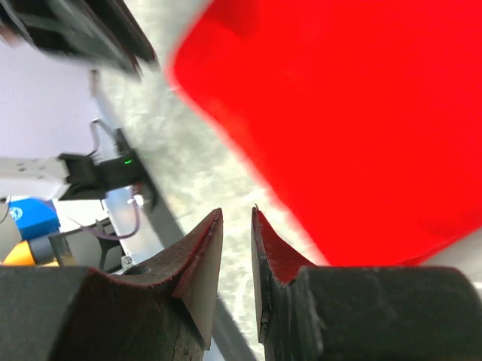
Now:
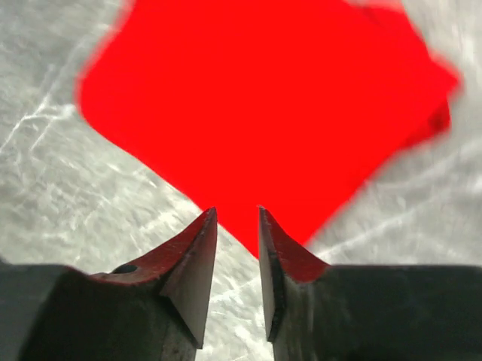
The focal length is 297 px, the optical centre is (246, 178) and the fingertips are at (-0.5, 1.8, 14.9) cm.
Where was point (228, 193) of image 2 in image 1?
[308, 185]
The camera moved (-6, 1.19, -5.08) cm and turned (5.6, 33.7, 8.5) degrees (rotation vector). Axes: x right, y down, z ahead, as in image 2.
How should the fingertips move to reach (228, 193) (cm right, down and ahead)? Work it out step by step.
Match in image 1: (308, 185)
Lens distortion: small
Corrected for the turn = (308, 185) rotated by (-5.6, -33.7, -8.5) degrees = (130, 220)
Shift in x = 130 - 228 = -98 px
Pixels from centre = 130 - 246 = -116 px
Depth = (focal length * move right - pixels from centre * move ahead) / shift = (297 * (-6) - (-116) * (-5.08)) / (-98) = (-1782 - 589.28) / (-98) = -2371.28 / (-98) = 24.2 cm
Right of the camera = (x - centre x) * depth / focal length = (228 - 246) * 24.2 / 297 = -1.5 cm
Down from the camera = (y - centre y) * depth / focal length = (193 - 178) * 24.2 / 297 = 1.2 cm
Offset = (right, down, depth) - fingertips = (-1.5, 1.2, 24.2) - (-0.5, 1.8, 14.9) = (-1.0, -0.6, 9.3) cm
Between the fingers? no
